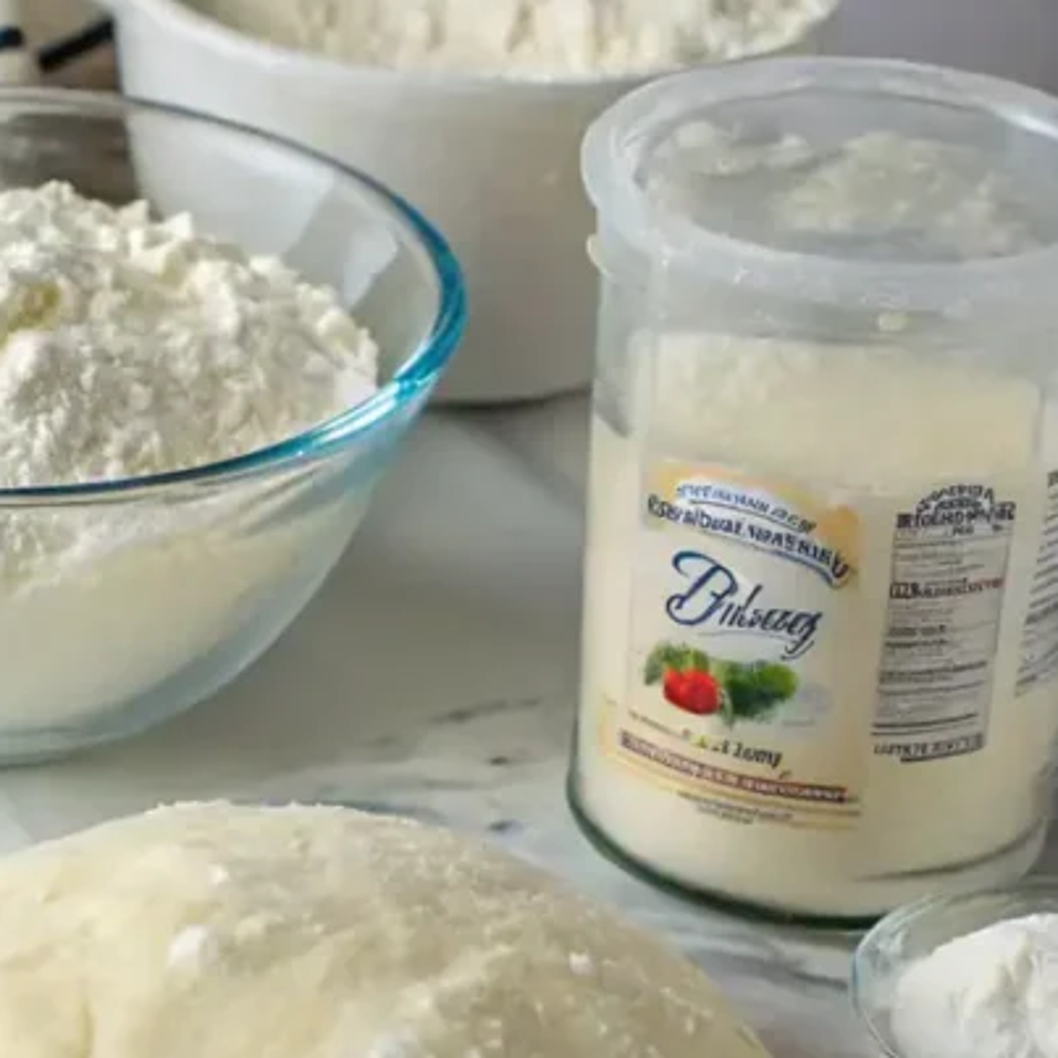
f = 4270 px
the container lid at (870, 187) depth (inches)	31.5
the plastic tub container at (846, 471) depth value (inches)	29.3
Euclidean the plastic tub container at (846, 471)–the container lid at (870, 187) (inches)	3.2
